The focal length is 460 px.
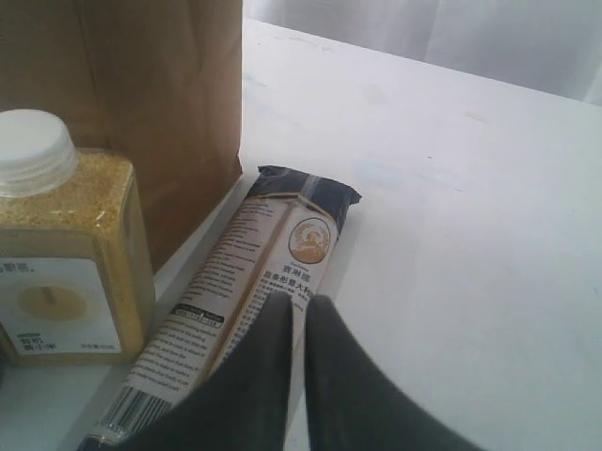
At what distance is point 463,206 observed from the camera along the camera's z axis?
450mm

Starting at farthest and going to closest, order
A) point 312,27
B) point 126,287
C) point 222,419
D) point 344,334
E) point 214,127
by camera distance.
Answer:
point 312,27, point 214,127, point 126,287, point 344,334, point 222,419

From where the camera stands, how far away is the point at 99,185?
0.228m

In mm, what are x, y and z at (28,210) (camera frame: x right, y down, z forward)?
(-122, 3, 210)

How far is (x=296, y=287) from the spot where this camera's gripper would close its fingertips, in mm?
206

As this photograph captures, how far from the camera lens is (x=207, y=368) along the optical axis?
0.275m

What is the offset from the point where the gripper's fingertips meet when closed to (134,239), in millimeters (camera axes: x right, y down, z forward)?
(-91, -13, 137)

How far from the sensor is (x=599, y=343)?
347 mm

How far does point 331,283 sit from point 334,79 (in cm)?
33.8

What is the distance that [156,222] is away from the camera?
0.333m

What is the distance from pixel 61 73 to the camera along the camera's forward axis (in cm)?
22.6

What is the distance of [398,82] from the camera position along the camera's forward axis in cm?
62.4

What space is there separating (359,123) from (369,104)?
4.7cm

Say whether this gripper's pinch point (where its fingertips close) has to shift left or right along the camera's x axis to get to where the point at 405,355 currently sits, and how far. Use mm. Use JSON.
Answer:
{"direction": "right", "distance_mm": 74}

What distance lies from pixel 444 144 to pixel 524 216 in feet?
0.406

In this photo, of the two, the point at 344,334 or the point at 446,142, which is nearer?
the point at 344,334

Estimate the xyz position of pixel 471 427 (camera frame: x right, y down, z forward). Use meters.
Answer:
(0.107, 0.139, 0.293)

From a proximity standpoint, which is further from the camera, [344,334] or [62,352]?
[62,352]

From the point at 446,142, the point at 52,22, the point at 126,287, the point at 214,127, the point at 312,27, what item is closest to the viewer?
the point at 52,22

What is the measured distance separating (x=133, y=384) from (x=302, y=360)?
0.202 meters

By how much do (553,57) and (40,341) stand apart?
2.410ft

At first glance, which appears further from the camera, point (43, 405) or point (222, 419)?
point (43, 405)

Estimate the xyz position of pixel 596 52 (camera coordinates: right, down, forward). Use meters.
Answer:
(0.424, -0.219, 0.668)

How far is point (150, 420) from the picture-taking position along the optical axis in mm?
252

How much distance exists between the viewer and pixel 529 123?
0.574 meters

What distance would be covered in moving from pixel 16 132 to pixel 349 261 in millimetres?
255

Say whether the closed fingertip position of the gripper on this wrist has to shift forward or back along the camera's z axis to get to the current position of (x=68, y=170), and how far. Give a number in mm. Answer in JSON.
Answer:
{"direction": "forward", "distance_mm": 99}
